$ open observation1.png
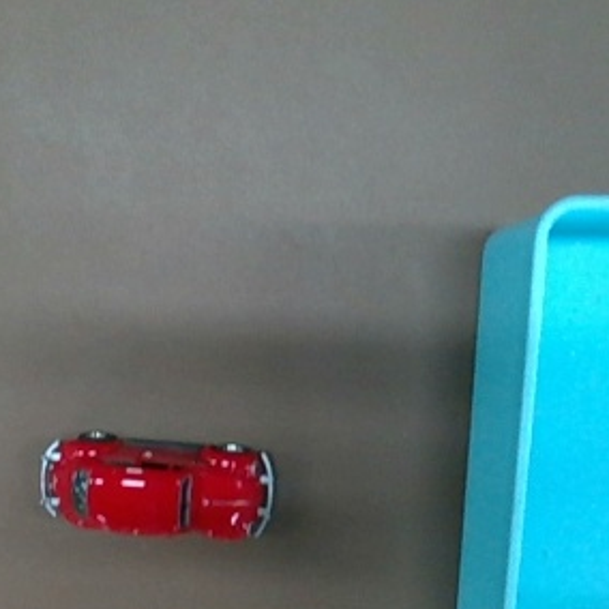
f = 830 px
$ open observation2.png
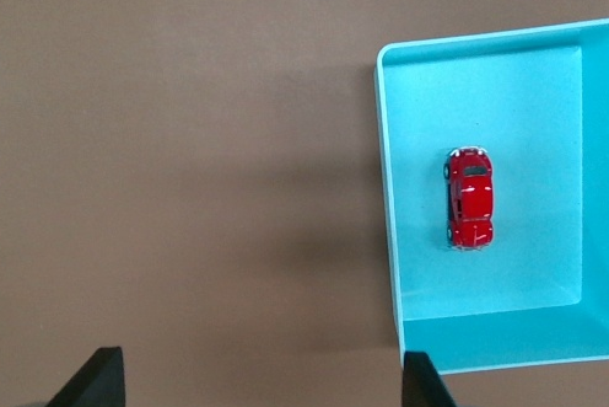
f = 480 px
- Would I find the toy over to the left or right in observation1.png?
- left
